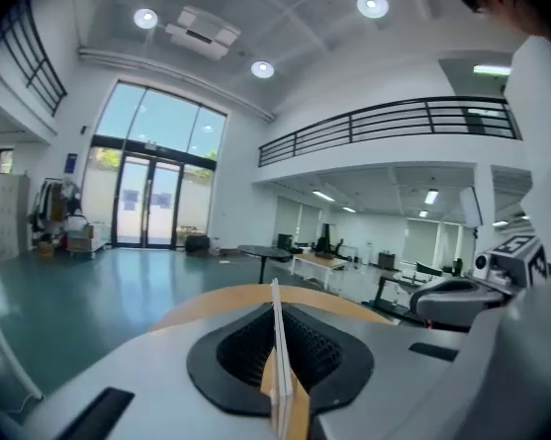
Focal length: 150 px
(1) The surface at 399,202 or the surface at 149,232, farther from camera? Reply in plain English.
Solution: The surface at 399,202 is further away.
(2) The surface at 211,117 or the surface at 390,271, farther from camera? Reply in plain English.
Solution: The surface at 390,271 is further away.
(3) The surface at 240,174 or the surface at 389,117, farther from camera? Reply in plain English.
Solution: The surface at 240,174 is further away.
